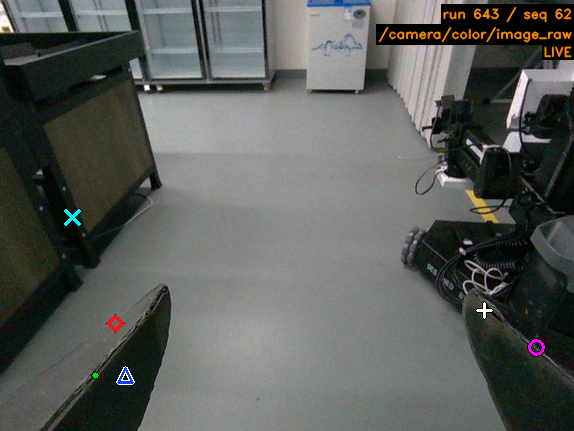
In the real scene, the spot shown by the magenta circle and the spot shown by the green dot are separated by 3.5 inches, point to point.
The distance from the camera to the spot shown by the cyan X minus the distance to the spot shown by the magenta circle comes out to 43.7 inches.
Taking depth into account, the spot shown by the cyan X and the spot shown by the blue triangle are 51.2 inches apart.
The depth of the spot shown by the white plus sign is 3.5 inches.
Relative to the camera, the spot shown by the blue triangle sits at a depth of 3.0 inches.
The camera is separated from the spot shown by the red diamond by 3.2 inches.
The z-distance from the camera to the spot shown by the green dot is 2.6 inches.
